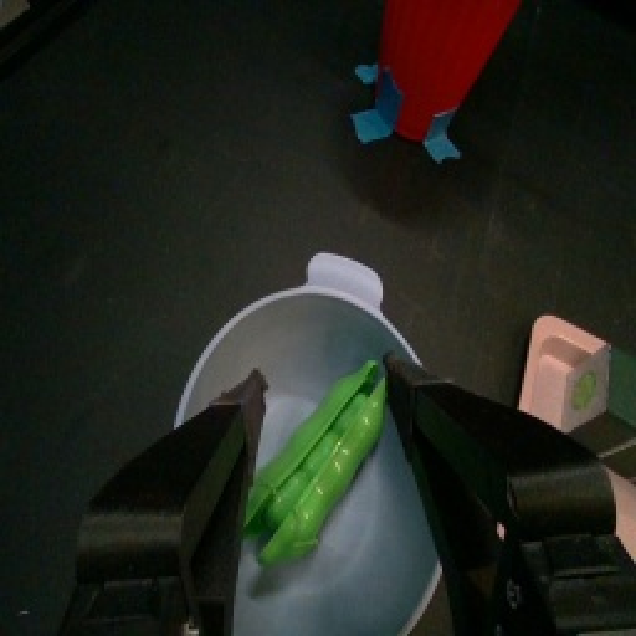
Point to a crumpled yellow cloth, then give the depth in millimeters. I don't see any crumpled yellow cloth in this image.
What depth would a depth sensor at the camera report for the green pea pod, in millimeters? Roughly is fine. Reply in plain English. Looks like 172mm.
